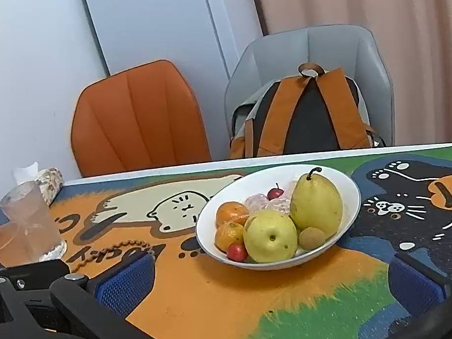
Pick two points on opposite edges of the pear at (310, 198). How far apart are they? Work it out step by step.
Real size ≈ 5.8 cm
Endpoints: (292, 193), (342, 207)
Size in pixels = √((342 − 292)² + (207 − 193)²) = 52 px
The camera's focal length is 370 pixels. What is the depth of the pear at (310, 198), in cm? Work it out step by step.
Distance = focal length × real size ÷ size in pixels = 370 × 5.8 ÷ 52 = 41.3 cm
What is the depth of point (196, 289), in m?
0.41
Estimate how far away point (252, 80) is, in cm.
101.5
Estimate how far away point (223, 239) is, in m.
0.42
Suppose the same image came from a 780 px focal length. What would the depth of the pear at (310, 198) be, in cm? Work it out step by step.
Distance = focal length × real size ÷ size in pixels = 780 × 5.8 ÷ 52 = 87.0 cm
